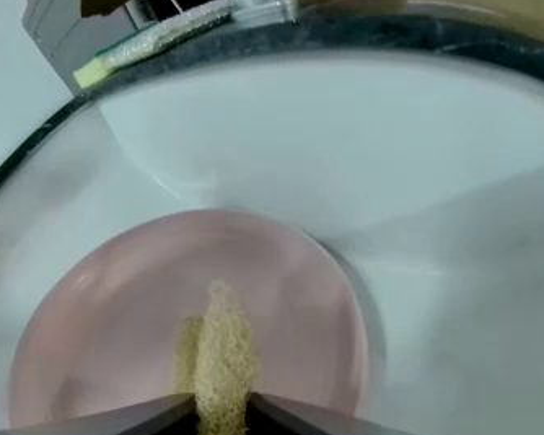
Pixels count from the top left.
(1) Is the separation between the spot at pixel (61, 142) and the camera under 100 millimetres?
Solution: no
(2) Depth to the spot at pixel (403, 240), please.
Solution: 147 millimetres
(3) What depth would a depth sensor at the camera report for the spot at pixel (419, 359)?
Solution: 120 millimetres
